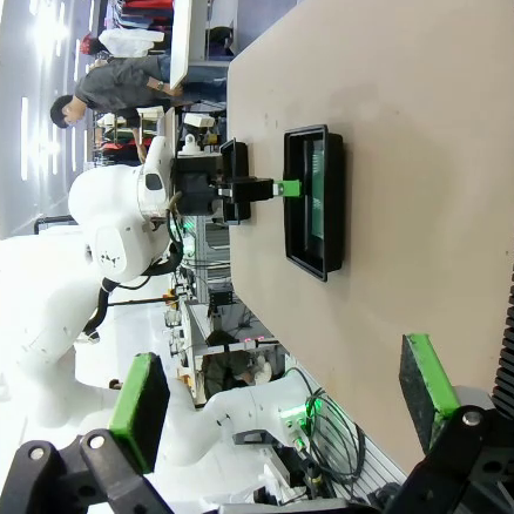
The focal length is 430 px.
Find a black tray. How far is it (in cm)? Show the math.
Location: (303, 156)
Edges: (313, 127), (313, 275)
Size in pixels = 275 − 127 = 148 px
Physical size ≈ 19.7 cm
Distance = focal length × physical size / size in pixels = 430 × 19.7 / 148 = 57.2 cm
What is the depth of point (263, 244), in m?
0.839
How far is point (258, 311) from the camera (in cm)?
89.3
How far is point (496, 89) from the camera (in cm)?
28.8
